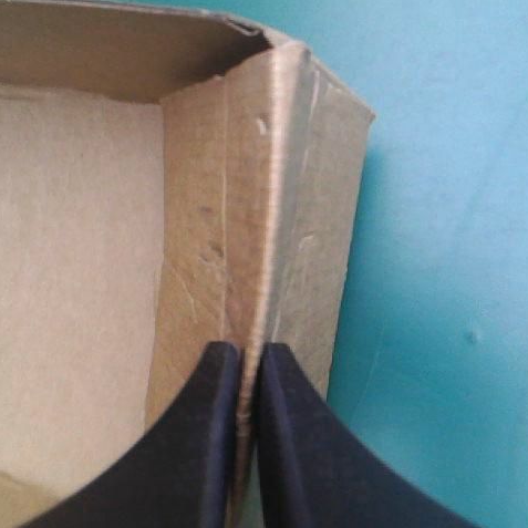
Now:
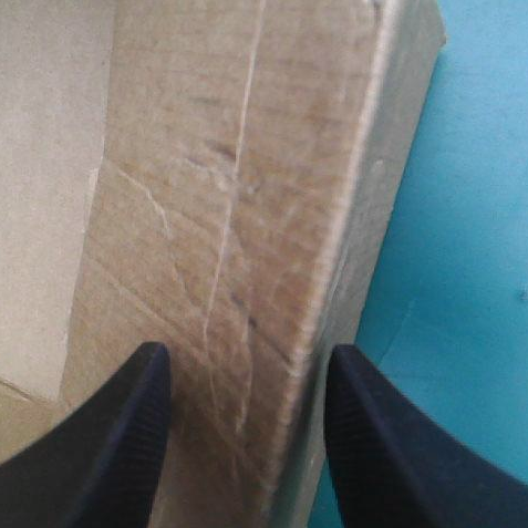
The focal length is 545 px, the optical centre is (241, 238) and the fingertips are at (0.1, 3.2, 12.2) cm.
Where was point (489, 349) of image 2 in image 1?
[447, 390]
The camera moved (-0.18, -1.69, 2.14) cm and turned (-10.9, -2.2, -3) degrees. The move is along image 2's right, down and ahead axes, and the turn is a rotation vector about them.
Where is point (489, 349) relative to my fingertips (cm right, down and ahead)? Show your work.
Match in image 1: (447, 390)
Lens distortion: small
Without the rotation = (447, 390) rotated by (10.9, 2.2, 3) degrees = (458, 295)
Shift in y = 295 - 349 = -54 px
Pixels from centre = 295 - 238 = 57 px
Depth = (focal length * move down - pixels from centre * move ahead) / shift = (545 * (-1.69) - 57 * 2.14) / (-54) = (-921.05 - 121.98) / (-54) = -1043.03 / (-54) = 19.3 cm
Right of the camera = (x - centre x) * depth / focal length = (489 - 241) * 19.3 / 545 = 8.8 cm
Down from the camera = (y - centre y) * depth / focal length = (349 - 238) * 19.3 / 545 = 3.9 cm
From the fingertips = (right, down, depth) - fingertips = (8.8, 3.9, 19.3) - (0.1, 3.2, 12.2) = (8.7, 0.7, 7.1) cm
Between the fingers? no
